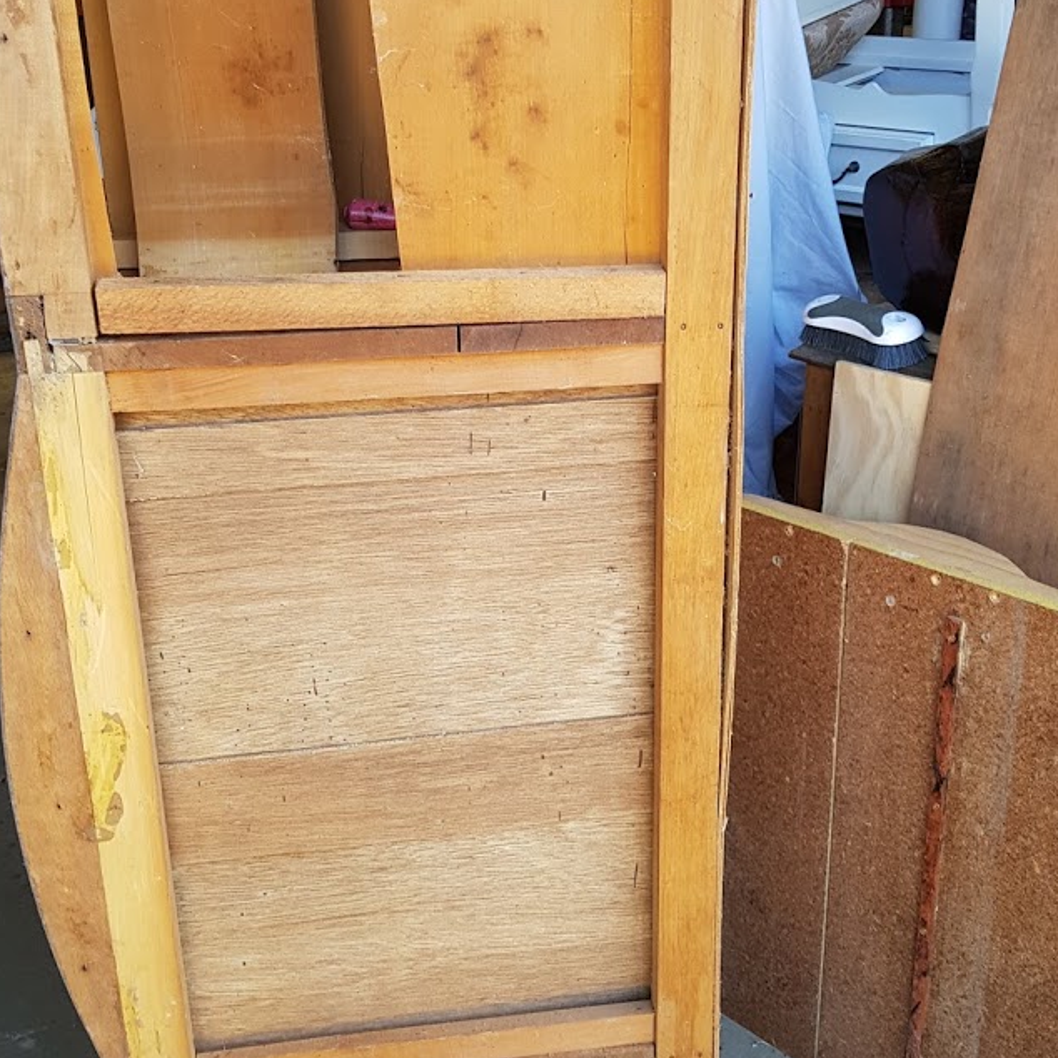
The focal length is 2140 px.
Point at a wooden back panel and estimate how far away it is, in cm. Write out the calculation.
Position in the image: (401, 706)
Endpoints: (401, 413), (401, 1022)
Size in the image = 1022 - 413 = 609 px
Real size: about 46.4 cm
Depth = focal length * real size / size in the image = 2140 * 46.4 / 609 = 163.0 cm
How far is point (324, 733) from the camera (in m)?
1.627
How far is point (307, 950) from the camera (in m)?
1.694
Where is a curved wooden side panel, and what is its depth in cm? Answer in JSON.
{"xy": [49, 755], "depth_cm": 160.9}
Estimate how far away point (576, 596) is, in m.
1.621
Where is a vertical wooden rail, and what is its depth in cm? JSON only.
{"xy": [701, 456], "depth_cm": 158.5}
